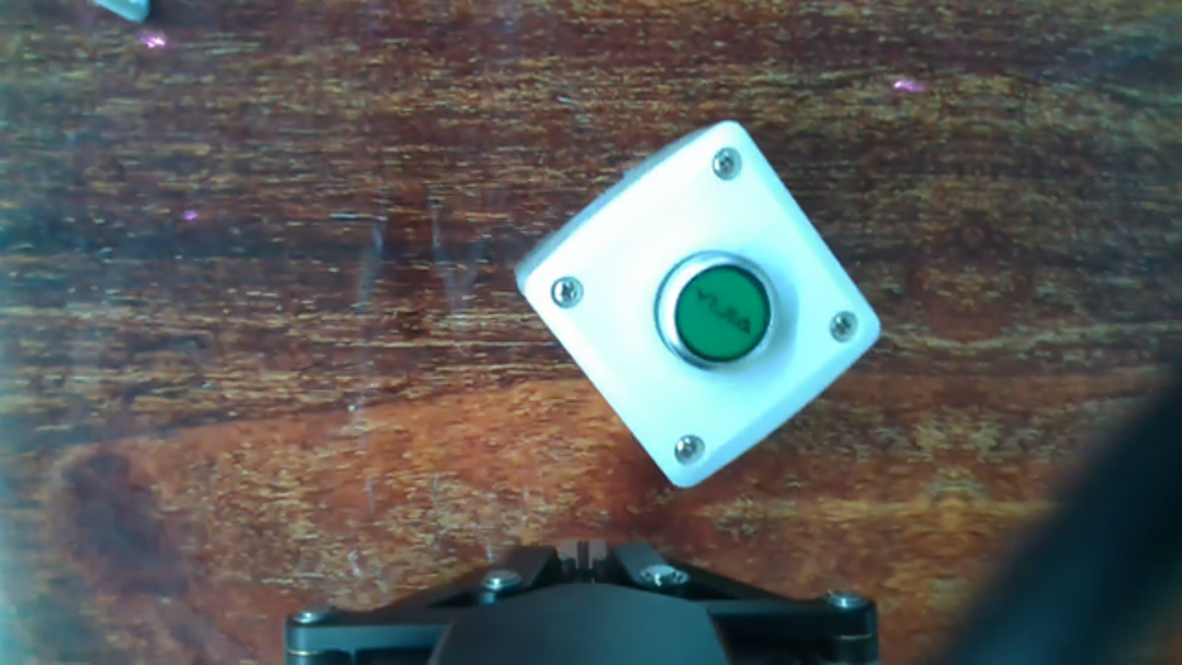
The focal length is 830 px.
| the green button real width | 0.023m |
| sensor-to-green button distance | 0.201m |
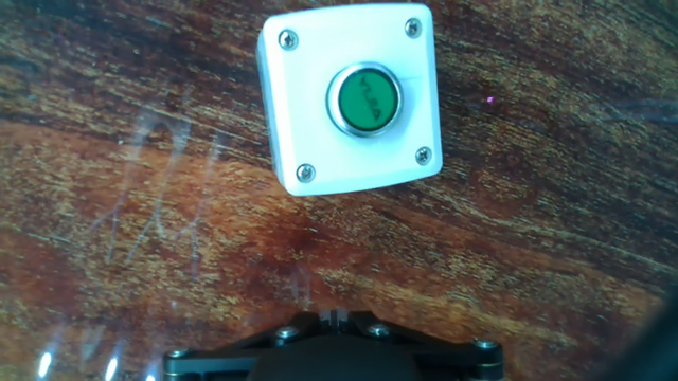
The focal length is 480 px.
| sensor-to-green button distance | 0.184m |
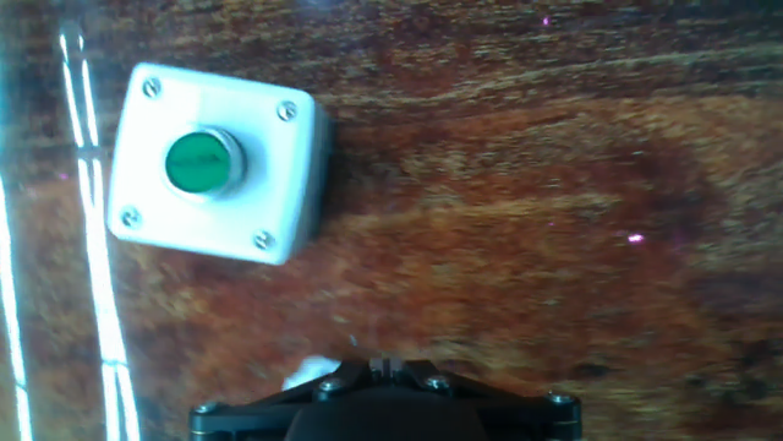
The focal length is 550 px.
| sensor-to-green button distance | 0.203m |
